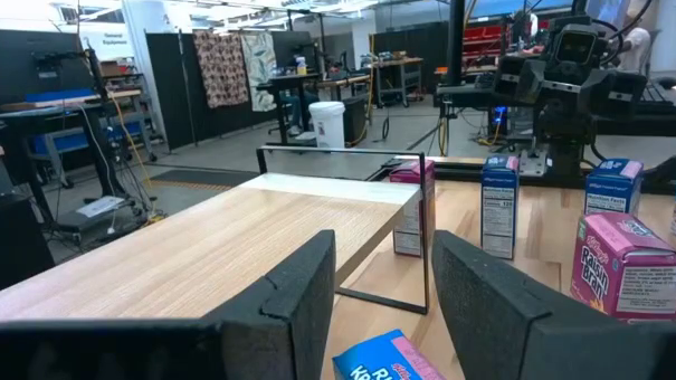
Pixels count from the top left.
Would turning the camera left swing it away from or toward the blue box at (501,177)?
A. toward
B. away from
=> B. away from
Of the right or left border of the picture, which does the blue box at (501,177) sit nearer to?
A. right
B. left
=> A. right
